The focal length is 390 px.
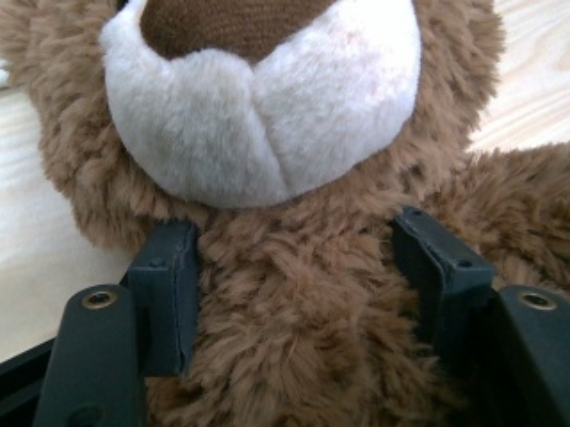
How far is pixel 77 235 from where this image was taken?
0.486ft

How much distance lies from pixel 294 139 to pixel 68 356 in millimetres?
64

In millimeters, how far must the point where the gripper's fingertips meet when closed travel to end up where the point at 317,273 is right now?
27

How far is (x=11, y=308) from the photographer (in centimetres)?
13.4

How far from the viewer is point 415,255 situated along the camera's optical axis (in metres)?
0.087

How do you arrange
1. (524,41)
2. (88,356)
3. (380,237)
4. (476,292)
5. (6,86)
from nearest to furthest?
(88,356) < (476,292) < (380,237) < (6,86) < (524,41)

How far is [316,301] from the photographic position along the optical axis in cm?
8.4

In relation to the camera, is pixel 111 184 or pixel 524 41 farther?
pixel 524 41

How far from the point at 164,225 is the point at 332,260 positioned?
0.040 meters

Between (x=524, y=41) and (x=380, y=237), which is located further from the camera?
(x=524, y=41)

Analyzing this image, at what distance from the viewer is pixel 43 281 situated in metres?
0.140

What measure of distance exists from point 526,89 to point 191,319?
26.6 centimetres

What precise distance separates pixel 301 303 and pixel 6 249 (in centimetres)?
12.2

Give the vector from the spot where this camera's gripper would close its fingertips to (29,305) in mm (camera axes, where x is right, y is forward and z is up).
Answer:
(-96, 22, -27)

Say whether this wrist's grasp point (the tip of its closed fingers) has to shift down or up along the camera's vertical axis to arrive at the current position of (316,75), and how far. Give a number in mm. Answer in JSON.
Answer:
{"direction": "up", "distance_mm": 33}

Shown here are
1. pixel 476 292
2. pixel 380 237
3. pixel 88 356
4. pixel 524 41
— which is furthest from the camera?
pixel 524 41

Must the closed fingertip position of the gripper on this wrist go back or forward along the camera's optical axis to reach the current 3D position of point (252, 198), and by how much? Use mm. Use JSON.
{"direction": "back", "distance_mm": 28}

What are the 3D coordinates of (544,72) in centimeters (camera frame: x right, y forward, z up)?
(17.1, 26.7, 9.4)

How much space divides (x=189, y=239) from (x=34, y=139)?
0.371 feet

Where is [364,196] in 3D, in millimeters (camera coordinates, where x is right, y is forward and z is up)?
(19, 94, 4)

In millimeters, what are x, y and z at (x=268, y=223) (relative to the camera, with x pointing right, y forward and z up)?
(-4, 89, -2)

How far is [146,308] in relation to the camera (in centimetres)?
7.4

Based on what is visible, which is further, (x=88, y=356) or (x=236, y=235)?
(x=236, y=235)

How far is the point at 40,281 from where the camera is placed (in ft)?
0.457

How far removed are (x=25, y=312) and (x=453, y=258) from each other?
0.469 ft

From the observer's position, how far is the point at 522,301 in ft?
0.228

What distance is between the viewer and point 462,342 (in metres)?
0.078
